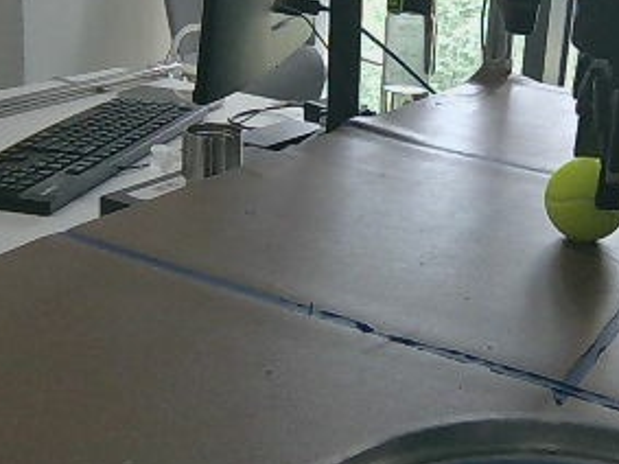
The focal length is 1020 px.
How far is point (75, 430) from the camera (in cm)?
51.1
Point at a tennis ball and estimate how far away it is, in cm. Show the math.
Location: (569, 198)
Edges: (562, 164), (598, 237)
Apparent size = √((598 − 562)² + (237 − 164)²) = 81 px
Actual size ≈ 6.5 cm
Depth = focal length × actual size ÷ apparent size = 1020 × 6.5 ÷ 81 = 81.9 cm
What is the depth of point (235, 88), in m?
1.088
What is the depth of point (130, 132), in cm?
130.7
